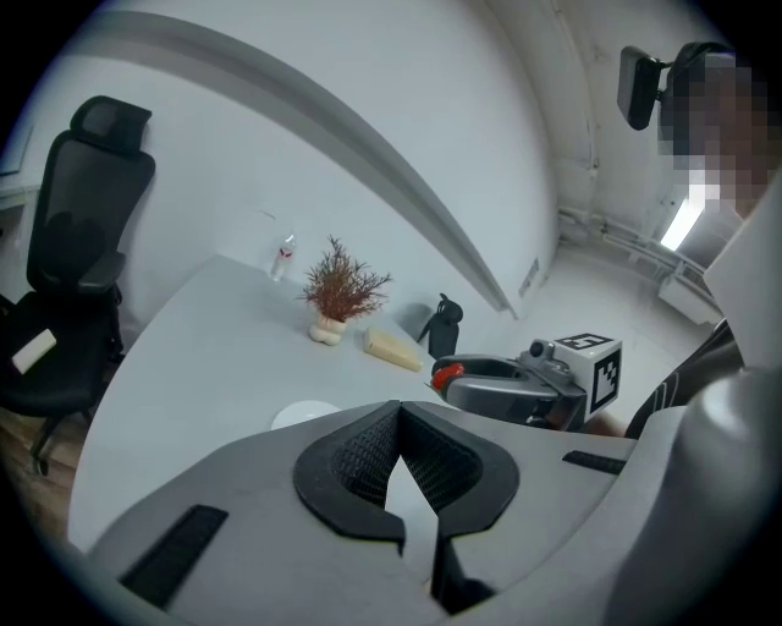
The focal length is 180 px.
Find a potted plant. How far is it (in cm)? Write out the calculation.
Pixel: (343, 287)
Endpoints: (308, 278), (366, 314)
Size in the image = sqrt((366 - 308)**2 + (314 - 278)**2) = 68 px
Real size ~ 18.9 cm
Depth = focal length * real size / size in the image = 180 * 18.9 / 68 = 50.0 cm
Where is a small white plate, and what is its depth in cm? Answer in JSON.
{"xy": [308, 410], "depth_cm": 27.5}
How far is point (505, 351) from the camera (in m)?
2.849
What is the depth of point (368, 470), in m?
0.070
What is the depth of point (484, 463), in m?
0.046
